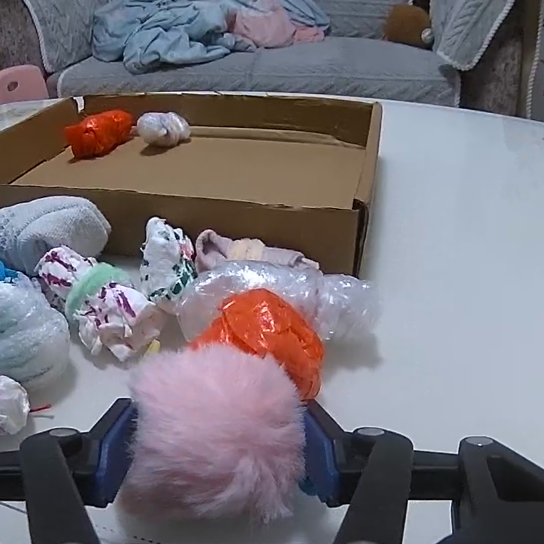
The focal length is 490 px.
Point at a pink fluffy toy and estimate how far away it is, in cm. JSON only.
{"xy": [221, 427], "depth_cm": 11.1}
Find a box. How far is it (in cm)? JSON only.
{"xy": [280, 171], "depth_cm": 37.7}
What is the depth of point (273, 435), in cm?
11.2
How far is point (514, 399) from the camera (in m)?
0.180
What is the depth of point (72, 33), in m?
1.404
